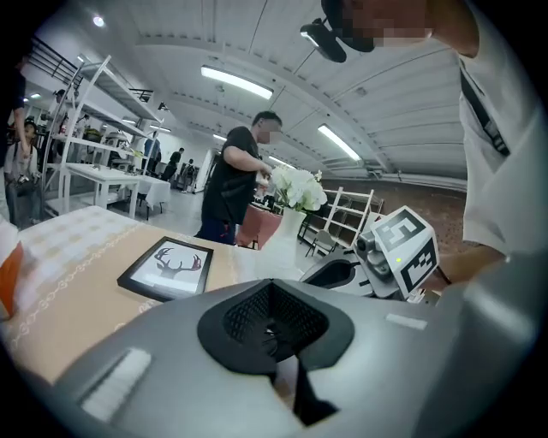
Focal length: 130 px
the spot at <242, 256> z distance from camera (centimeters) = 42.0
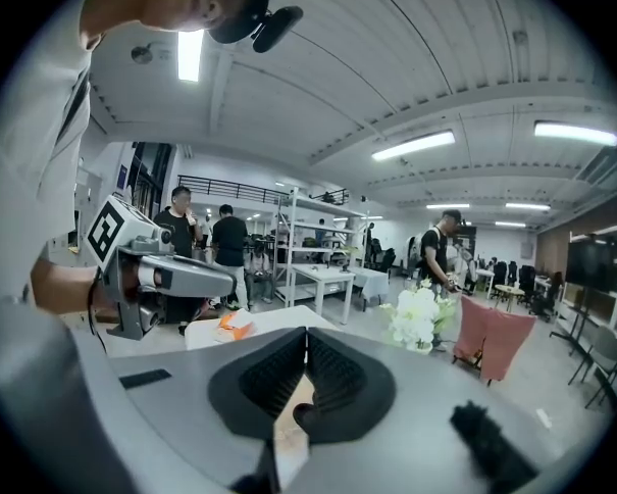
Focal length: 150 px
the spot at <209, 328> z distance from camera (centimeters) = 54.6
